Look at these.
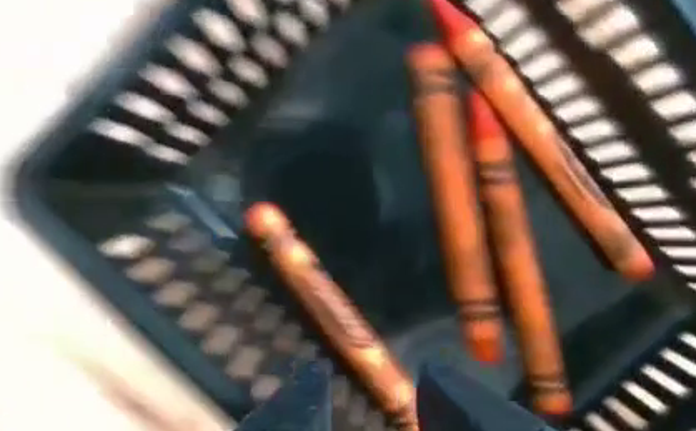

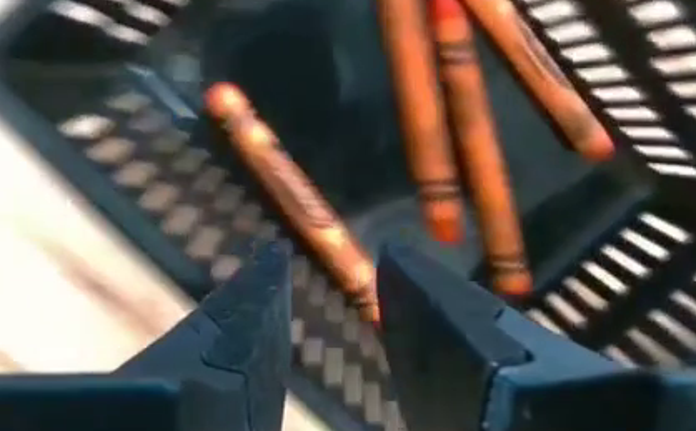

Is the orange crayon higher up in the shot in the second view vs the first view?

yes

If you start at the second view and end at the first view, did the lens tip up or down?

up

